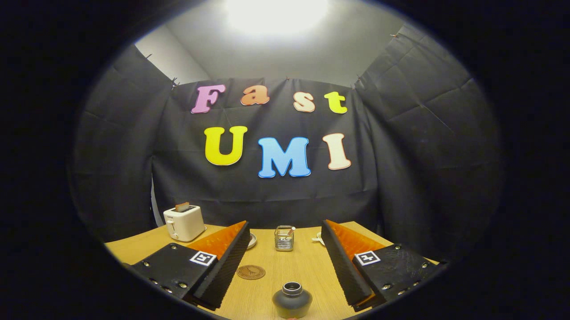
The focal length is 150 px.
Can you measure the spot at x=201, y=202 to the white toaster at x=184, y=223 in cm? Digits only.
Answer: 41.1
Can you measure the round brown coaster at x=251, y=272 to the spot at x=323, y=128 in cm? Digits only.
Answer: 98.1
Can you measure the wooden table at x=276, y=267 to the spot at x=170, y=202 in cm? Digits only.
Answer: 102.4
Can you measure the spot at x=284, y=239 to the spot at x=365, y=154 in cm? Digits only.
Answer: 74.4
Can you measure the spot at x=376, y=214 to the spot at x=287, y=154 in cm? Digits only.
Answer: 74.0
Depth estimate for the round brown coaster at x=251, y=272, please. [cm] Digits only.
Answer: 31.6
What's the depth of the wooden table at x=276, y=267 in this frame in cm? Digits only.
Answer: 36.6
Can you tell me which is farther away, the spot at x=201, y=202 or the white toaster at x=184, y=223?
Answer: spot at x=201, y=202
